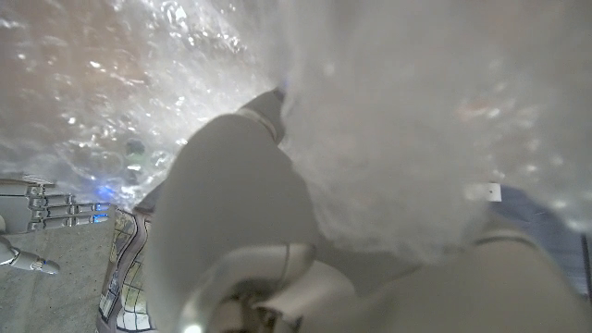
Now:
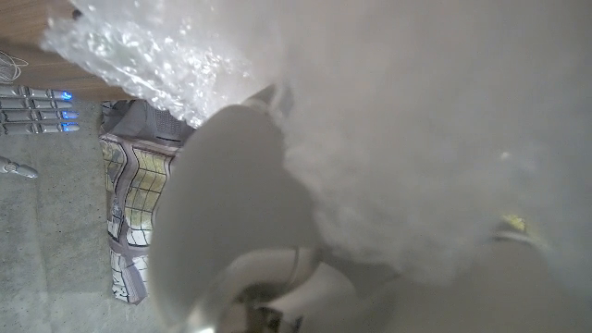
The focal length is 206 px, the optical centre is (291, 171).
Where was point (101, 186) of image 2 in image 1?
[105, 256]
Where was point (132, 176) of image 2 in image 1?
[138, 249]
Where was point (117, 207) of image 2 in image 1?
[116, 281]
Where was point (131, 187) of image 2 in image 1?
[135, 261]
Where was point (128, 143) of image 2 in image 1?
[141, 216]
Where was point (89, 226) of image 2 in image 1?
[81, 300]
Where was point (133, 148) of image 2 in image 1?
[145, 221]
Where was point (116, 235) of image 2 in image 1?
[106, 314]
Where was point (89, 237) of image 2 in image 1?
[77, 314]
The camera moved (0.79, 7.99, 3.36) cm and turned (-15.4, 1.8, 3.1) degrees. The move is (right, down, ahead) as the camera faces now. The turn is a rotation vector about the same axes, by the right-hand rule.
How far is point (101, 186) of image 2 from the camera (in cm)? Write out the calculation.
Same point in image 1: (105, 256)
Lens distortion: small, but non-square pixels can throw off triangulation
Estimated depth: about 94.3 cm
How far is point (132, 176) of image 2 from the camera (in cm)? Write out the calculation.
Same point in image 1: (138, 249)
Lens distortion: small, but non-square pixels can throw off triangulation
Estimated depth: about 85.8 cm
